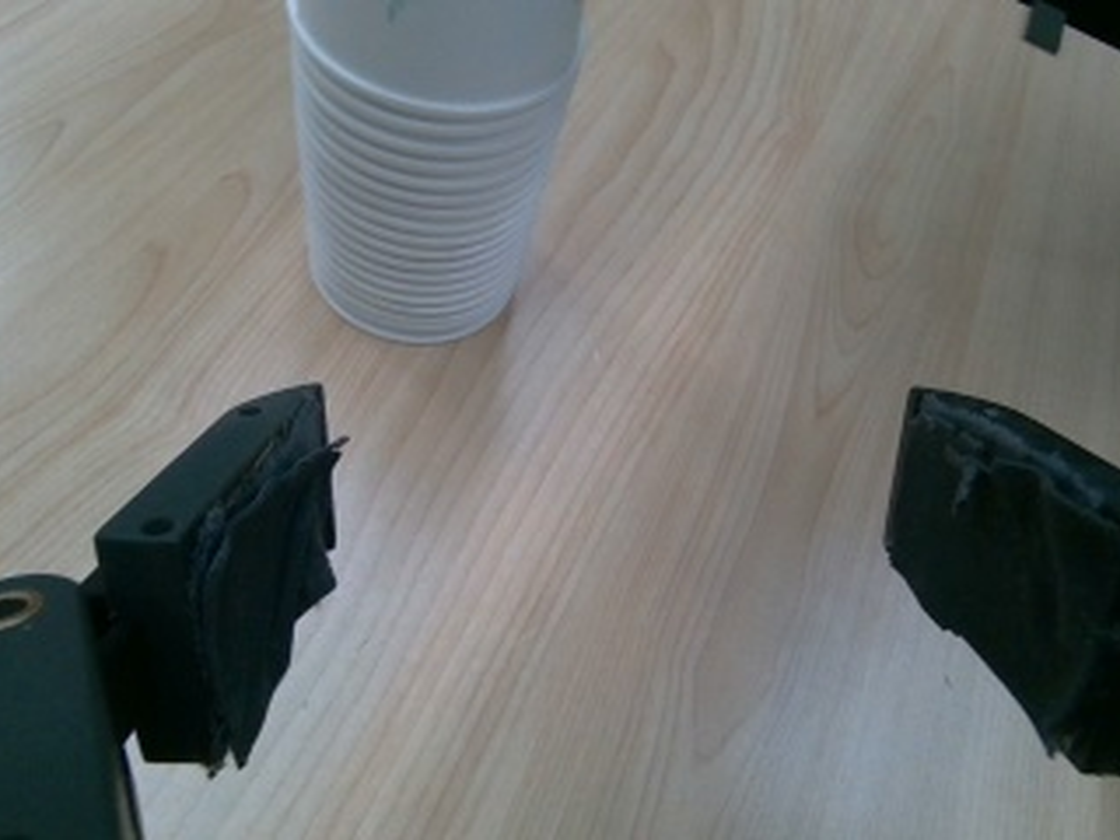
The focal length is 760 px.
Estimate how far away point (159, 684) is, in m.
0.070
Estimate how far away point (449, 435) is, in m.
0.238
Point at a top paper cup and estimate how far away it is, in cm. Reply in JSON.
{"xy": [470, 57], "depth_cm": 16.3}
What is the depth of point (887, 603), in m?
0.240
